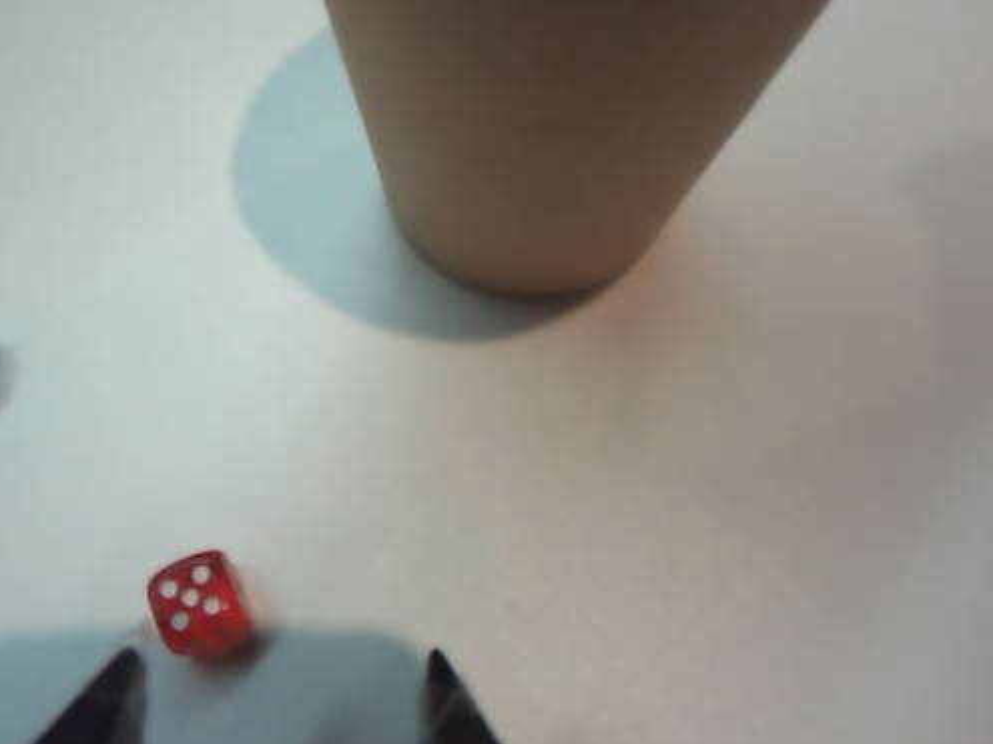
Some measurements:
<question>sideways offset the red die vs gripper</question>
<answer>left 0.6 inches</answer>
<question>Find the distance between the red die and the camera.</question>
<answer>5.1 inches</answer>
